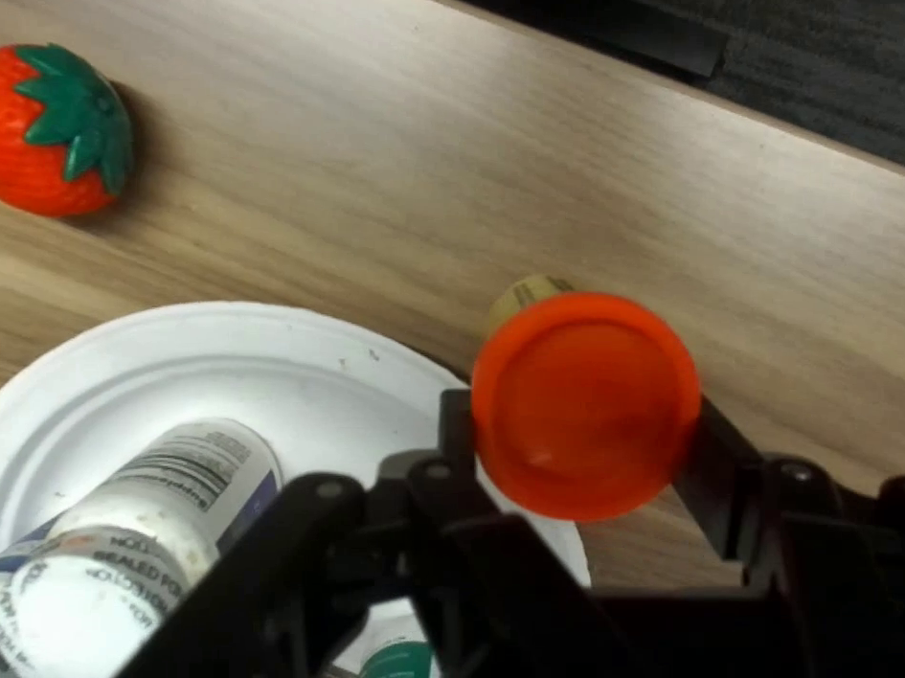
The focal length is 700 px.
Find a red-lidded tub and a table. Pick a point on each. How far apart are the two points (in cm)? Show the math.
Red-lidded tub: pixel (582, 395), depth ≈ 15.3 cm
Table: pixel (836, 277), depth ≈ 21.5 cm
Difference across the image ≈ 9.5 cm
Depth difference = 21.5 - 15.3 = 6.2 cm
Total distance = √(difference across the image² + depth difference²) = √(9.5² + 6.2²) = 11.3 cm
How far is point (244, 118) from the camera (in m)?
0.21
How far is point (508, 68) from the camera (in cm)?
20.8
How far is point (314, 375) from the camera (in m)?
0.22
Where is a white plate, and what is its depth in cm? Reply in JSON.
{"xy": [348, 381], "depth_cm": 21.4}
